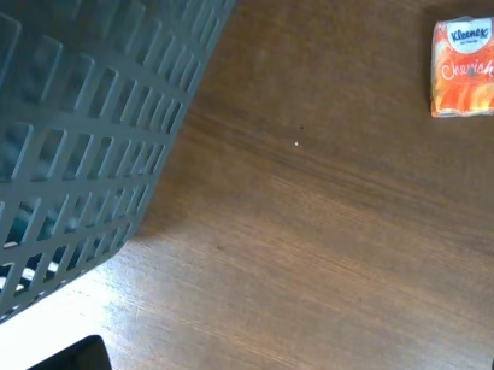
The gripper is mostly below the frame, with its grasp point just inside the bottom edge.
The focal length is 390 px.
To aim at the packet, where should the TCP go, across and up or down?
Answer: Shift it 0.133 meters right and 0.063 meters up.
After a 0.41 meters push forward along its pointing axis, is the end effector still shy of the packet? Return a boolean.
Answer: False
